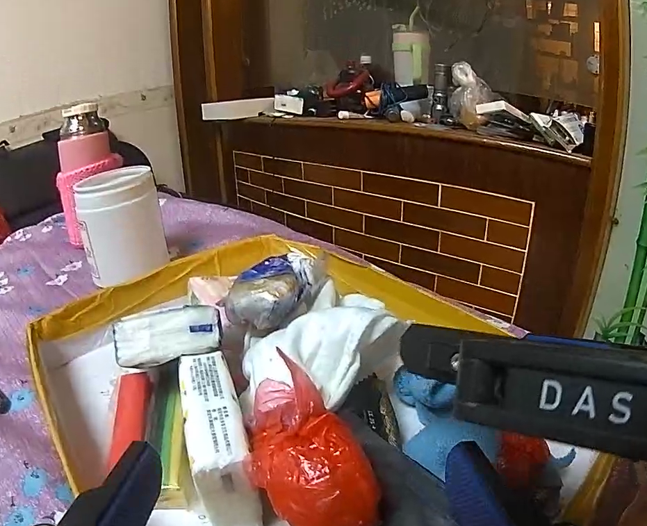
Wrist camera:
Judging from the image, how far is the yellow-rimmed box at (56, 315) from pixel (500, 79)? Approx. 38.3 in.
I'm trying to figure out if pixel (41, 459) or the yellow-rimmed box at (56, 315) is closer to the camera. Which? Pixel (41, 459).
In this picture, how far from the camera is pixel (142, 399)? Approx. 8.1 in.
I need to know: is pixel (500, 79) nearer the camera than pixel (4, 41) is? Yes.
